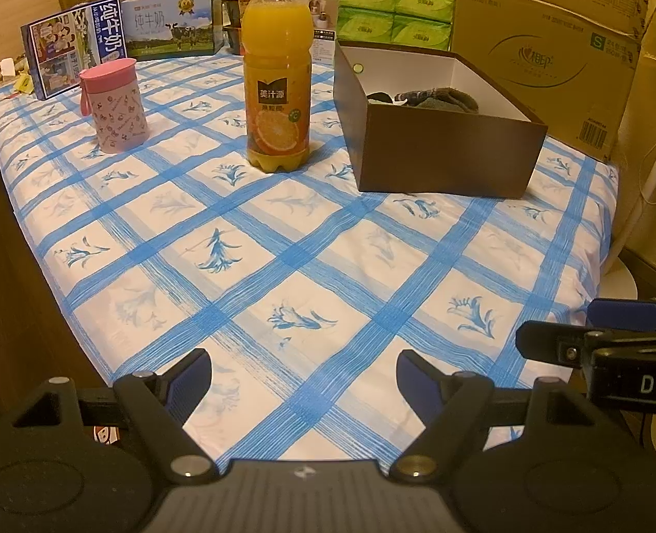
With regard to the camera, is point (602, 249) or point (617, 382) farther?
point (602, 249)

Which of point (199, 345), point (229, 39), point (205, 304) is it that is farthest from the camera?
point (229, 39)

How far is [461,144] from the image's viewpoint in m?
0.43

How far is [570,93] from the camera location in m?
0.59

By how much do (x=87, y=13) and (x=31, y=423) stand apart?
1.09 metres

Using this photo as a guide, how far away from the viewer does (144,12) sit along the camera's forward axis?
811 mm

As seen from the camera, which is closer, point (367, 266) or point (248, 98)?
point (367, 266)

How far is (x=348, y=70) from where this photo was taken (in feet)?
1.63

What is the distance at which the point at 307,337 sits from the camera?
12.48 inches

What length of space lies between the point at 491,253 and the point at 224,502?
0.41 metres

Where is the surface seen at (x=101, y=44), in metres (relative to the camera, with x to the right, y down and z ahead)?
(-0.603, -0.603, 0.778)

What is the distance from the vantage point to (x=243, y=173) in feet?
1.61

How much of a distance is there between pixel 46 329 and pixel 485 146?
117.8 cm

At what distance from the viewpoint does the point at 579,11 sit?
47.5 centimetres

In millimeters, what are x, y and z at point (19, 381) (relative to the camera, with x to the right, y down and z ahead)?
(-854, 327, 781)

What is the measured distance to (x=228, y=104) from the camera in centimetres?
65.6

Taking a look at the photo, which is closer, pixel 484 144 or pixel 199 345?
pixel 199 345

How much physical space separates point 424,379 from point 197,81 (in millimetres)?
849

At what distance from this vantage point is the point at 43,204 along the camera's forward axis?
42.3cm

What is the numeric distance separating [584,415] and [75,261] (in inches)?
17.39

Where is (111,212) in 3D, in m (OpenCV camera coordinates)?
(-0.266, -0.067, 0.417)

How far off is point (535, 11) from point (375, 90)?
376mm

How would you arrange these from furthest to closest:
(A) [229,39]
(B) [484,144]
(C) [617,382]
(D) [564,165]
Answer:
(A) [229,39]
(D) [564,165]
(B) [484,144]
(C) [617,382]
